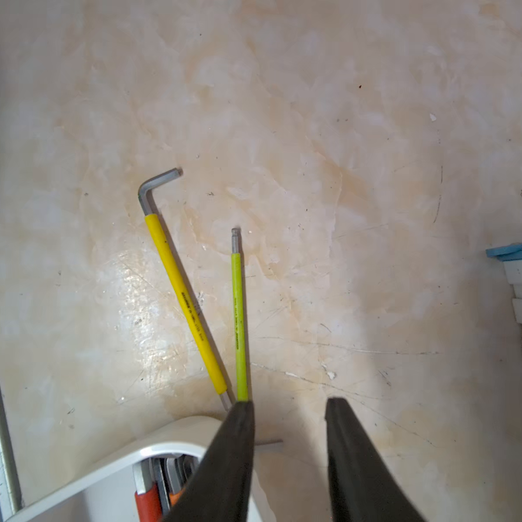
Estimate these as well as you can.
Operator: left or right to line up w/ the lime-green hex key?
Robot: Left
Operator: What distance along the pointing axis separates the jaws from the lime-green hex key, in m?
Robot: 0.158 metres
